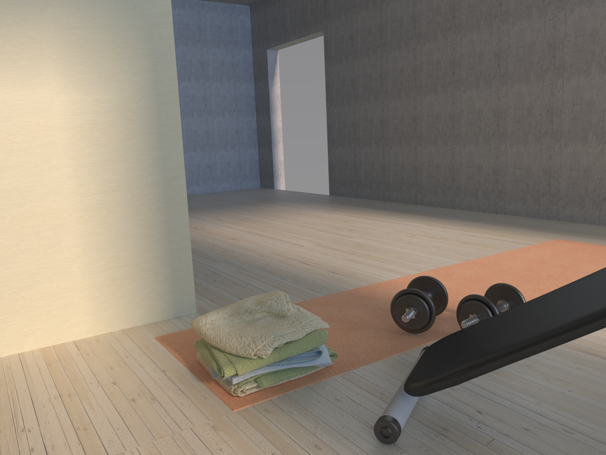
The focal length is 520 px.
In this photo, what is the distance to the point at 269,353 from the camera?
1.55m

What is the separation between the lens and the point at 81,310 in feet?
6.89

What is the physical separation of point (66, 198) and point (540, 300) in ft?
5.56

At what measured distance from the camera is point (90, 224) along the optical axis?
6.82ft

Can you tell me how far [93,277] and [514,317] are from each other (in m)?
1.58

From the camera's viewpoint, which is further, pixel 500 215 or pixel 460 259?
pixel 500 215

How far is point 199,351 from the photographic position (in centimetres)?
173

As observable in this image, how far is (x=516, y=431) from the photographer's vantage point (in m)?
1.33

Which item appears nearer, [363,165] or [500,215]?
[500,215]

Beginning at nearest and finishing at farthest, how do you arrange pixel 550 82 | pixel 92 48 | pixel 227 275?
pixel 92 48 < pixel 227 275 < pixel 550 82

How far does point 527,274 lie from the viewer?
2.74 m

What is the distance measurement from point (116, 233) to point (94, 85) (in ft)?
1.92

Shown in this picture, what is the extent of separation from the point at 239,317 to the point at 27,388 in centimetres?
71

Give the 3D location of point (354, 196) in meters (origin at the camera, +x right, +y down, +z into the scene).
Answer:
(0.63, -0.38, 6.44)

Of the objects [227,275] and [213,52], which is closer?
[227,275]

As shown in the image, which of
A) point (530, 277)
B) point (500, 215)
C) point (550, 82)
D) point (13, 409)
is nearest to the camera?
point (13, 409)

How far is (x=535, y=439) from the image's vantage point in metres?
1.29

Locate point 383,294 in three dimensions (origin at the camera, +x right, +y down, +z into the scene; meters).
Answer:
(0.38, 0.32, 2.52)

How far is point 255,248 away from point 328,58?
366 cm

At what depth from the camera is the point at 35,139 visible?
1940 millimetres

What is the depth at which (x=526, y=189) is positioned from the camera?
176 inches

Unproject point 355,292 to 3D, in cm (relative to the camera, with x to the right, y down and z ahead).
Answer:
(26, 32, 256)

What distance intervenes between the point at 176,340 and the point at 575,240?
9.04 ft
